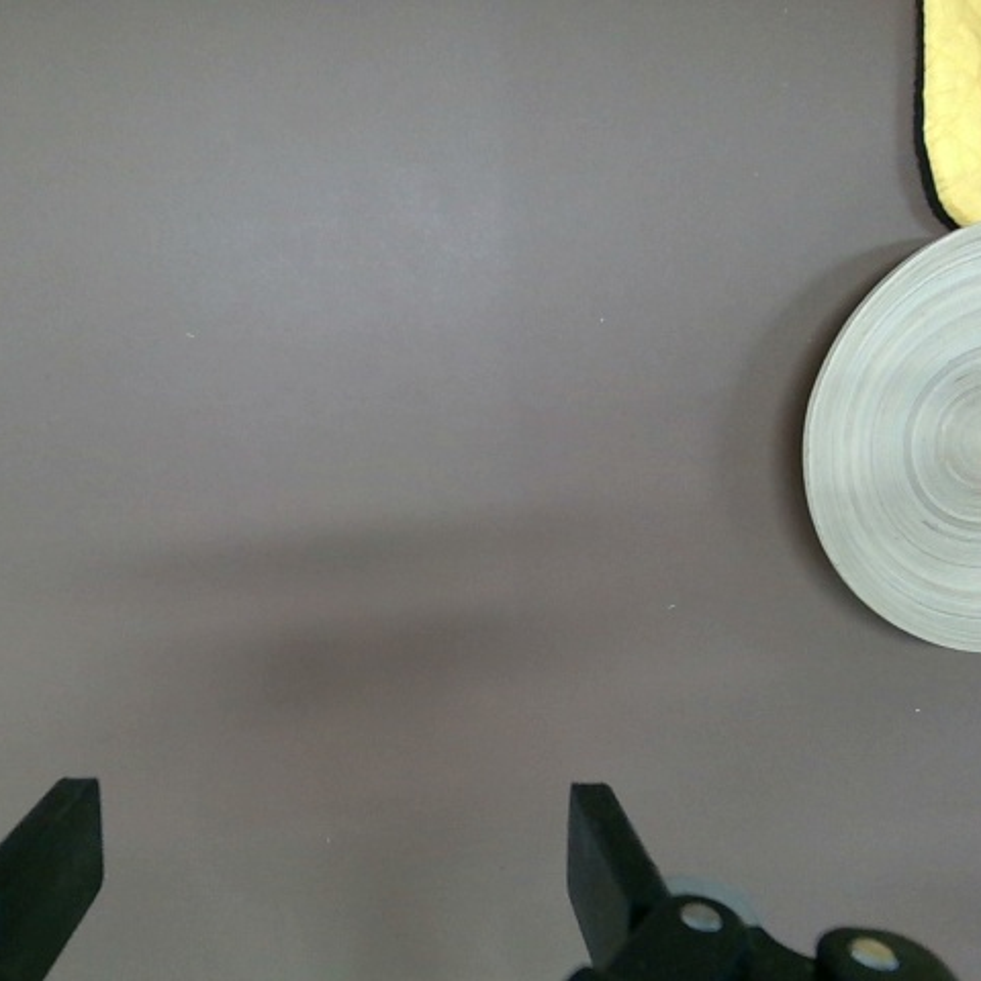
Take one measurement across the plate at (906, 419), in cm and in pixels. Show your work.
Real size ≈ 26.3 cm
Opposite edges: (919, 252), (919, 636)
Size in the image = 636 − 252 = 384 px
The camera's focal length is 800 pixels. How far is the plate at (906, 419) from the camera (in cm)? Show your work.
Depth = focal length × real size / size in the image = 800 × 26.3 / 384 = 54.8 cm
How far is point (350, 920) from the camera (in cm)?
61.3
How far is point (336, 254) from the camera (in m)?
0.53
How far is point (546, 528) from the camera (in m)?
0.56
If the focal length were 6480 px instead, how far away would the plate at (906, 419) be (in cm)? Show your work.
Depth = focal length × real size / size in the image = 6480 × 26.3 / 384 = 443.8 cm
